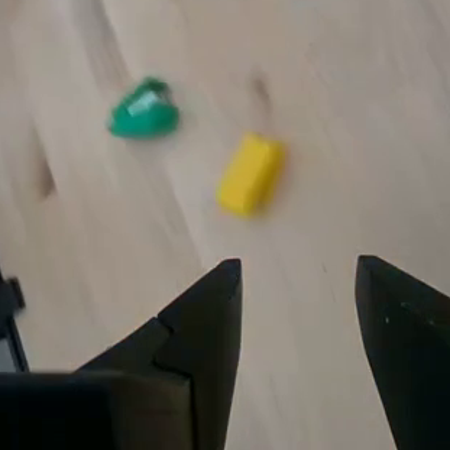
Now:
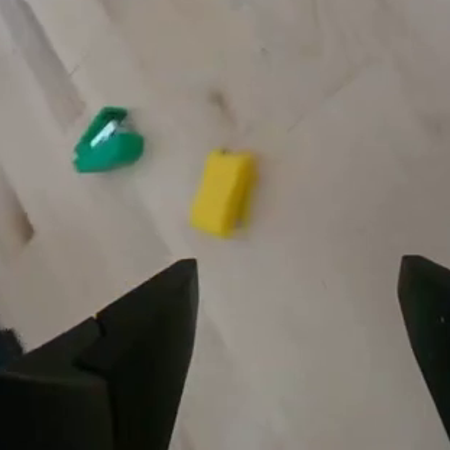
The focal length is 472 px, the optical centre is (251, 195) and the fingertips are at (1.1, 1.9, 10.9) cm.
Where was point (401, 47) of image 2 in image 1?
[446, 65]
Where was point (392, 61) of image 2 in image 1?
[436, 77]
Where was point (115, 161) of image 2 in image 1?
[149, 130]
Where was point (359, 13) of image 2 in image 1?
[411, 28]
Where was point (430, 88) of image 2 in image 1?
out of view
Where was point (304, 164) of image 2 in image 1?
[332, 159]
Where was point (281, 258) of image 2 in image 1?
[296, 245]
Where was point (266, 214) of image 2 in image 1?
[288, 200]
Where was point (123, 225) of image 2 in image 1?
[146, 193]
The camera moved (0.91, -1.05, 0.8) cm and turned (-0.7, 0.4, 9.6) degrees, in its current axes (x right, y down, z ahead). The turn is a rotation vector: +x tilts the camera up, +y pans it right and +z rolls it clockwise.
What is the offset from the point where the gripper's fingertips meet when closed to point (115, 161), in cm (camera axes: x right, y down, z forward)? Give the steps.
In image 1: (149, 130)
Lens distortion: small, but the point shifts too little to triangulate reliably
Estimated depth ~ 24.1 cm
Right of the camera = (x - centre x) * depth / focal length = (115 - 251) * 24.1 / 472 = -6.9 cm
Down from the camera = (y - centre y) * depth / focal length = (161 - 195) * 24.1 / 472 = -1.7 cm
Offset = (right, down, depth) - fingertips = (-6.9, -1.7, 24.1) - (1.1, 1.9, 10.9) = (-8.0, -3.6, 13.2) cm
Between the fingers? no
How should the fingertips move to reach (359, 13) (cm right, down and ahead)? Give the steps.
In image 1: (411, 28)
Lens distortion: small
Without the rotation = (411, 28) rotated by (0.7, -0.4, -9.6) degrees = (377, -2)
Disparity in x = 377 - 359 = 18 px
Pixels from centre = 377 - 251 = 126 px
Depth = (focal length * move right - pixels from centre * move ahead) / disparity = (472 * 0.91 - 126 * 0.8) / 18 = (429.52 - 100.8) / 18 = 328.72 / 18 = 18.3 cm
Right of the camera = (x - centre x) * depth / focal length = (359 - 251) * 18.3 / 472 = 4.2 cm
Down from the camera = (y - centre y) * depth / focal length = (13 - 195) * 18.3 / 472 = -7.1 cm
Offset = (right, down, depth) - fingertips = (4.2, -7.1, 18.3) - (1.1, 1.9, 10.9) = (3.1, -9.0, 7.4) cm
Between the fingers? no
